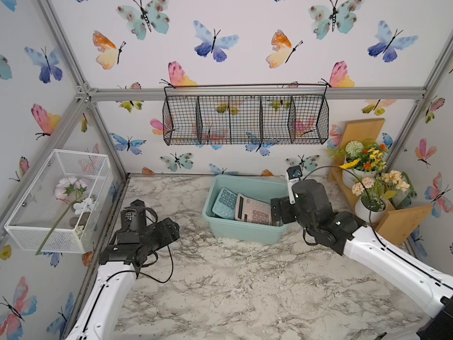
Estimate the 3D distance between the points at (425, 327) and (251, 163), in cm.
88.0
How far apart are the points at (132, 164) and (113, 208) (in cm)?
21.3
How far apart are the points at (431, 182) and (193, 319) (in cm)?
92.6
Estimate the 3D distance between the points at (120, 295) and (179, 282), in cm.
43.0
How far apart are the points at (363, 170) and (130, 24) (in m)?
0.896
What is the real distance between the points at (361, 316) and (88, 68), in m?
1.192
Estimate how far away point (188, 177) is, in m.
1.239
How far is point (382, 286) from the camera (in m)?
0.910
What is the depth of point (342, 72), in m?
0.927
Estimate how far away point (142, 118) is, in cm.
104.5
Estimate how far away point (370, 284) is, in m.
0.912
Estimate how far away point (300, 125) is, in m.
1.031
